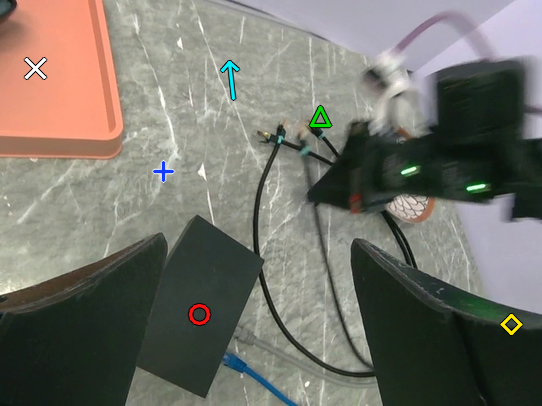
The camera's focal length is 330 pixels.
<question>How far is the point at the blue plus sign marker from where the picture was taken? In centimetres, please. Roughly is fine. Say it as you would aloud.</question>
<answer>thirty-nine centimetres</answer>
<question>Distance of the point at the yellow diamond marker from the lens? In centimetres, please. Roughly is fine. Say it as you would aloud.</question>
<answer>five centimetres</answer>
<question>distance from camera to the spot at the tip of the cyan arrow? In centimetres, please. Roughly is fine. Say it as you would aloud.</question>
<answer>fifty-one centimetres</answer>
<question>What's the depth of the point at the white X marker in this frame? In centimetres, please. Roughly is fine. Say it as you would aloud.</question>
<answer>thirty-four centimetres</answer>
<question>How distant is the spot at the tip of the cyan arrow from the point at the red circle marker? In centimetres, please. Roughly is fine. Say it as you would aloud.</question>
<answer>thirty-seven centimetres</answer>
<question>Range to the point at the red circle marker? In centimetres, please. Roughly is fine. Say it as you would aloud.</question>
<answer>thirty-four centimetres</answer>
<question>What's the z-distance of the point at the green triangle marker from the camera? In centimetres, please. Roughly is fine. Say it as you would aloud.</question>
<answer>fifty-eight centimetres</answer>
